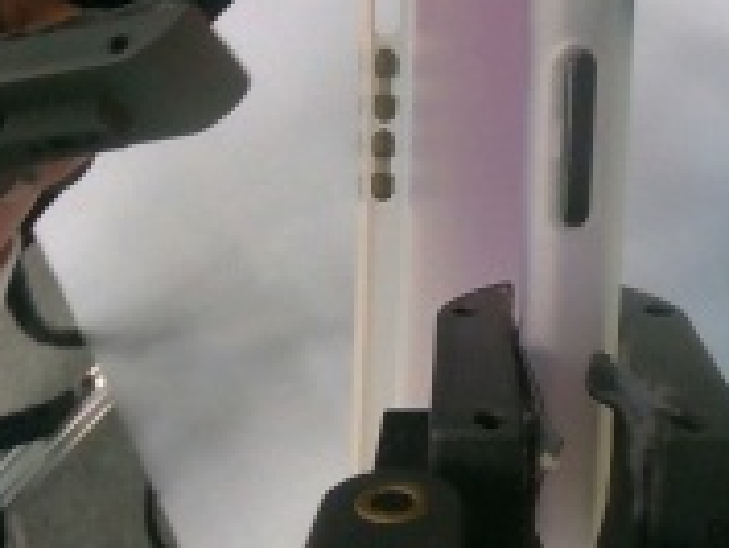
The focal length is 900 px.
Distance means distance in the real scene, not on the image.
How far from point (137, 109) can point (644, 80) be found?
8.34 inches

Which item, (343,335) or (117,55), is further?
(343,335)

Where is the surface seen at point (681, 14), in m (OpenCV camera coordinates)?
(0.112, -0.092, 0.309)

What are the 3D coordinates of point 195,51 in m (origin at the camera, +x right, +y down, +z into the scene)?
(-0.025, -0.034, 0.143)

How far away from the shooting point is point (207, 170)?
432 mm

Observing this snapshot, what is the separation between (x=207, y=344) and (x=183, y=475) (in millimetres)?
56

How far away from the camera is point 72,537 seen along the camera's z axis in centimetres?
146.1

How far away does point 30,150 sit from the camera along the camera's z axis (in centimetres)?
15.4

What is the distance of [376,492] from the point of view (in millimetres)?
70

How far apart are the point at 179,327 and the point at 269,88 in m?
0.12

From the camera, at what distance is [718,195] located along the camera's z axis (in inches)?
10.67

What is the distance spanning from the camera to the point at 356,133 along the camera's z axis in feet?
1.23

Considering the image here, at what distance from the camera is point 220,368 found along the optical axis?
0.37m

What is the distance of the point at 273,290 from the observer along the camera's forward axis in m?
0.37

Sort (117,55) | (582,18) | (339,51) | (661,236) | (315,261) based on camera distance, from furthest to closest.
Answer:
(339,51) → (315,261) → (661,236) → (117,55) → (582,18)

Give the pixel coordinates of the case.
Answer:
[500,133]

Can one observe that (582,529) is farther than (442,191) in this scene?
No

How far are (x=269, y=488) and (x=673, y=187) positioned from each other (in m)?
0.18
